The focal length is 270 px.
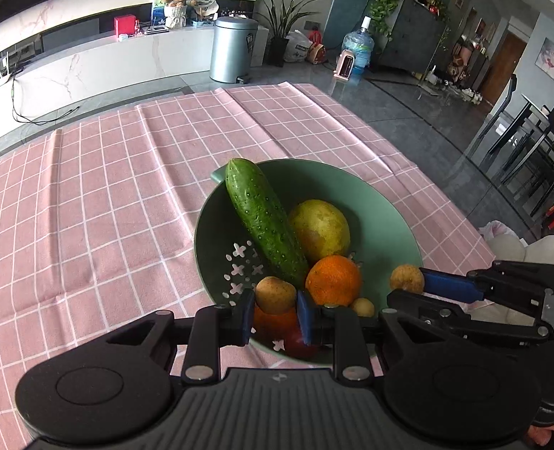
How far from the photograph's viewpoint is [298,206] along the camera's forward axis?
268 millimetres

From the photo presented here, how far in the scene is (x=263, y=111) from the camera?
0.47 meters

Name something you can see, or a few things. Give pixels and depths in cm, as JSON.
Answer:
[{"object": "yellow-green pear", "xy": [320, 225], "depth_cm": 24.6}, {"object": "cucumber", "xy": [262, 217], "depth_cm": 21.2}, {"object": "pink tablecloth", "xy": [97, 207], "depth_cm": 27.3}, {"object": "grey bin", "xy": [232, 50], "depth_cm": 125.3}, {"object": "dark floor", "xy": [420, 111], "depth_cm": 193.7}, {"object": "green colander bowl", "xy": [380, 211], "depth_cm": 26.0}]

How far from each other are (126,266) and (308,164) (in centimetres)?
21.2

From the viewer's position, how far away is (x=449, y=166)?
1.43 meters

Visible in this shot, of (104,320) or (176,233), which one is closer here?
(104,320)

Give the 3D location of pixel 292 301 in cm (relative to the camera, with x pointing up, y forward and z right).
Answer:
(-4.3, 14.6, 0.8)

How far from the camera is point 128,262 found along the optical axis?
0.24 metres

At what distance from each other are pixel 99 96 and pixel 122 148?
1.28 m

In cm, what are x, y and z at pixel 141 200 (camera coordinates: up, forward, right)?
(3.0, 29.2, -16.3)

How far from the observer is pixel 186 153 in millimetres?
358

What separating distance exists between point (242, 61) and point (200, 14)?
494 millimetres

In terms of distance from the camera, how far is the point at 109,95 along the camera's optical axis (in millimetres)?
1165

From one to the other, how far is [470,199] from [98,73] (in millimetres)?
2254

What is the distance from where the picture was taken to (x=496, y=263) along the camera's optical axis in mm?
146

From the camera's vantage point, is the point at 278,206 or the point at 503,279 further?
the point at 278,206

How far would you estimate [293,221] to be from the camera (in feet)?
0.85

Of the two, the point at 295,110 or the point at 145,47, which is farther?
the point at 145,47
